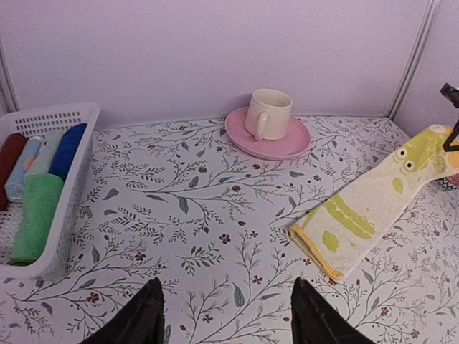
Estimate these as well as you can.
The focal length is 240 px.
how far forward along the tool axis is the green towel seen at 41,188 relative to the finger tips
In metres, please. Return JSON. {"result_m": 0.176}
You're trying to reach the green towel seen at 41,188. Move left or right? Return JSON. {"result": "left"}
